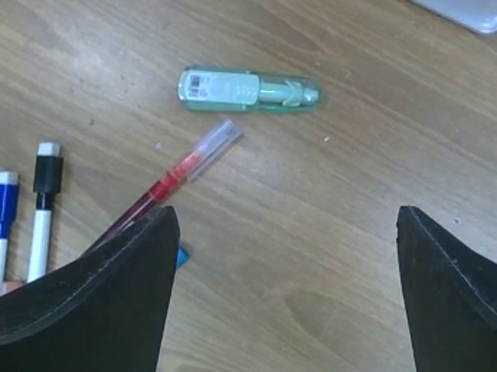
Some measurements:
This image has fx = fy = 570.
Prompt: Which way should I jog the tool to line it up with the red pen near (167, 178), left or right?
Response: Left

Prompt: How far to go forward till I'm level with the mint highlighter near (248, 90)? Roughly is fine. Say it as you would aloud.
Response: Sixteen centimetres

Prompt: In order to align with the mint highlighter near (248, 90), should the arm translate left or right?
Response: Left

